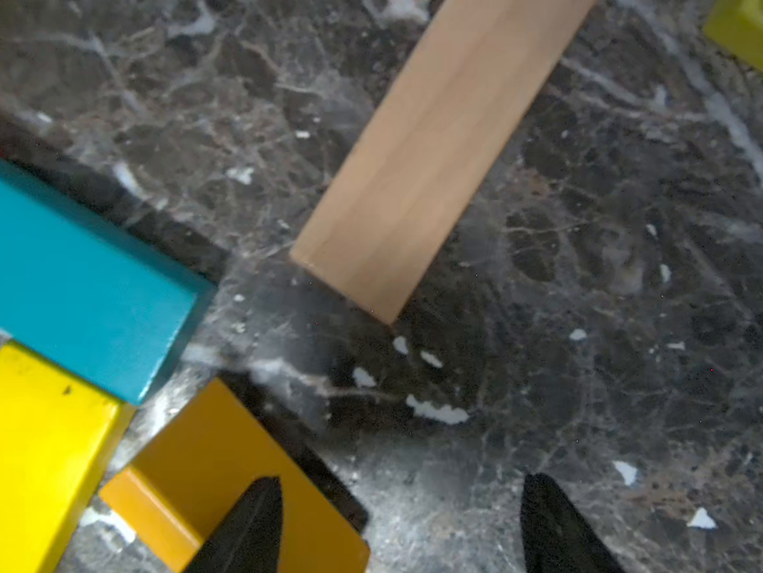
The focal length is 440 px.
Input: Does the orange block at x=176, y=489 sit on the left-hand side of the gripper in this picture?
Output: Yes.
